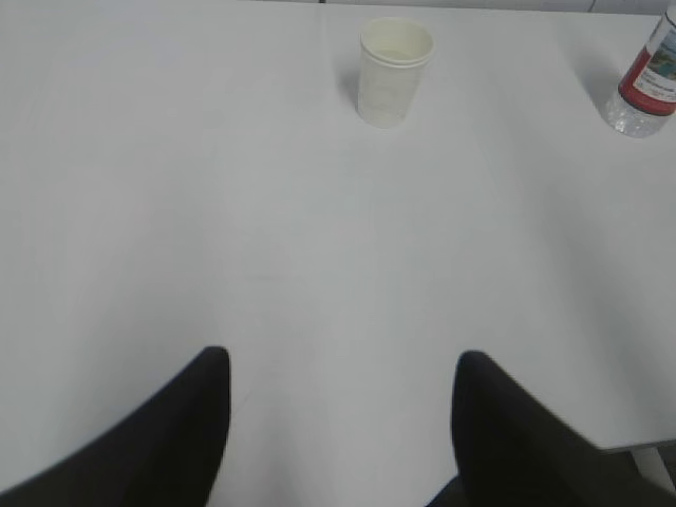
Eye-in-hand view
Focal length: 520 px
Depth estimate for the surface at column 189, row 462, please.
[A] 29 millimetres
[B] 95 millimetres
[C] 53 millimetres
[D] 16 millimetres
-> B
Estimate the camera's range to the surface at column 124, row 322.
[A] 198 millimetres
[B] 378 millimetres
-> B
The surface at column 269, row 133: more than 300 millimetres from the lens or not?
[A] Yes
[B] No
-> A
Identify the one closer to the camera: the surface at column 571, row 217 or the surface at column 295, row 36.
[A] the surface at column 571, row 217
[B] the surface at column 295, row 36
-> A
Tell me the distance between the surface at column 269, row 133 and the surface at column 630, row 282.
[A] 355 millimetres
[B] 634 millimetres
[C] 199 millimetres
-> A
